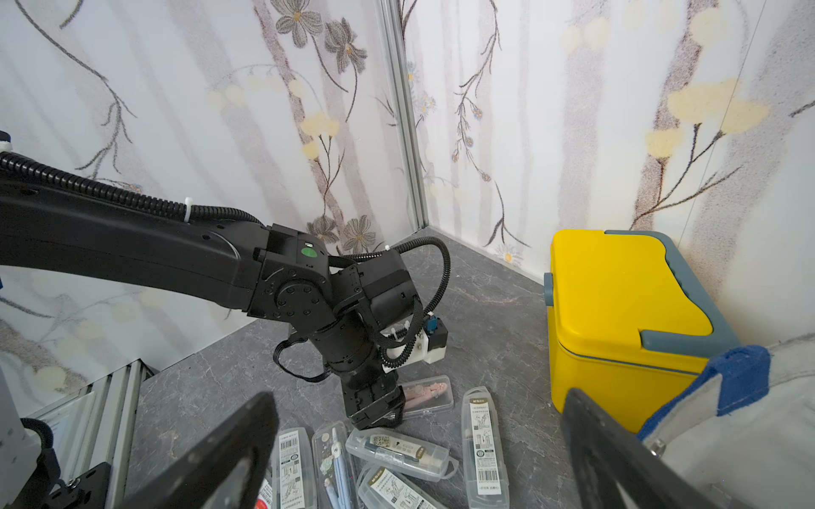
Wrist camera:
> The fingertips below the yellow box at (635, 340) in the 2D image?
yes
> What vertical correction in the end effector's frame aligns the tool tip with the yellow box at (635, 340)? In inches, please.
4.8 in down
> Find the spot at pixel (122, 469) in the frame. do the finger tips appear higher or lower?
higher
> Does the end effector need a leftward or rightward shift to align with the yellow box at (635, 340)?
right
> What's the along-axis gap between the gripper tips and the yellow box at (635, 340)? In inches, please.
6.4 in
